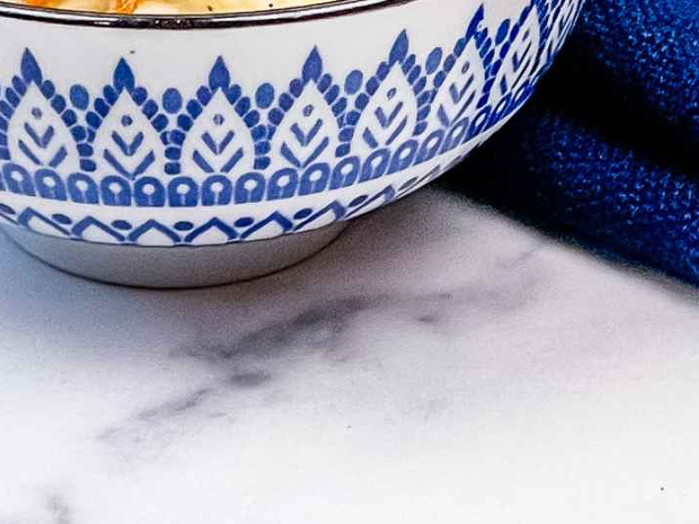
**Question:** How much does the bowl foot located at (172, 258) measure along its longest side? A rough figure will do.
**Answer:** 2 inches

